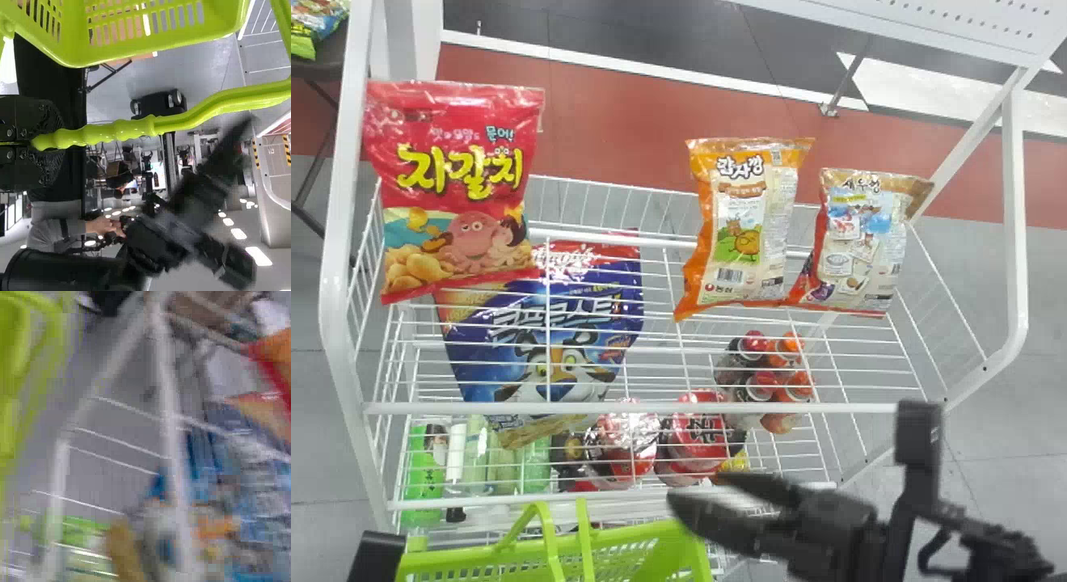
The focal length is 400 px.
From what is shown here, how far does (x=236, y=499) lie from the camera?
0.436 metres

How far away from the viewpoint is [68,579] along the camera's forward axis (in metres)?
0.729

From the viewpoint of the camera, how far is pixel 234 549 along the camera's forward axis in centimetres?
41.7

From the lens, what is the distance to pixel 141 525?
1.622ft

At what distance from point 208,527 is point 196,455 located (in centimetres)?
8.4

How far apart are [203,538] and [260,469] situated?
0.319 feet

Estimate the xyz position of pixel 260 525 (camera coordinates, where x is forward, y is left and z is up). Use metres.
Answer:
(0.415, -0.117, -0.092)

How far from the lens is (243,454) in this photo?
0.450 m

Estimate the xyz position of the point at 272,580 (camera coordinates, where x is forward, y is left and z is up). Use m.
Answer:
(0.386, -0.120, -0.137)

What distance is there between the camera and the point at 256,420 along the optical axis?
18.20 inches

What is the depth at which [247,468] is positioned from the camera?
444 mm

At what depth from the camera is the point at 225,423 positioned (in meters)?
0.481

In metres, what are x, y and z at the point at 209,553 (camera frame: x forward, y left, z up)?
(0.428, -0.068, -0.124)

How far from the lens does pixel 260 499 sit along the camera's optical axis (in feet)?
1.395
